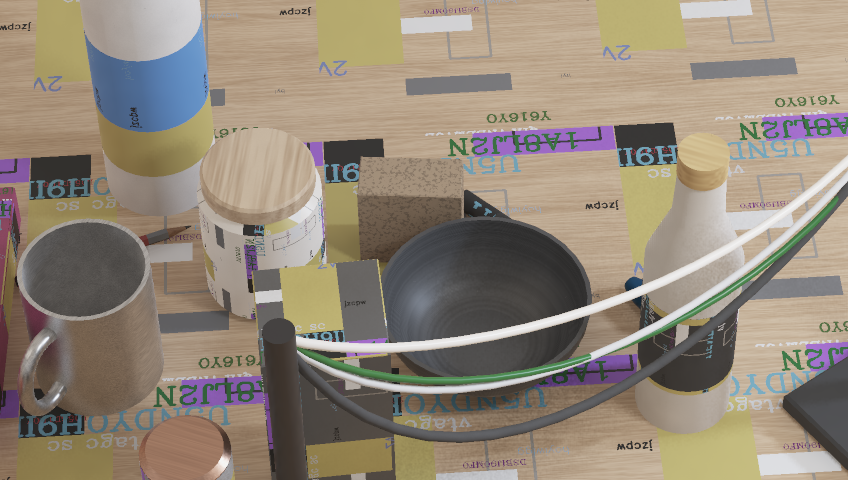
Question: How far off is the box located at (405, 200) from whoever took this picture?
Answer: 1.79 meters.

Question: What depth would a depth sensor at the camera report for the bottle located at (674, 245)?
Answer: 1.62 meters.

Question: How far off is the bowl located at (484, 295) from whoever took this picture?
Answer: 1.81 meters.

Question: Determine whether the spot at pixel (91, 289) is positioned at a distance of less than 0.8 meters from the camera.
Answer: No.

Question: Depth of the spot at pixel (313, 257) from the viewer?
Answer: 1.78 meters.

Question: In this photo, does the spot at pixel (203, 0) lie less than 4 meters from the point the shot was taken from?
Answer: Yes.

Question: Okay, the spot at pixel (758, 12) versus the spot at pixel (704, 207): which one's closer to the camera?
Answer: The spot at pixel (704, 207).

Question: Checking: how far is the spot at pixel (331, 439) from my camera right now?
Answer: 1.59 meters.

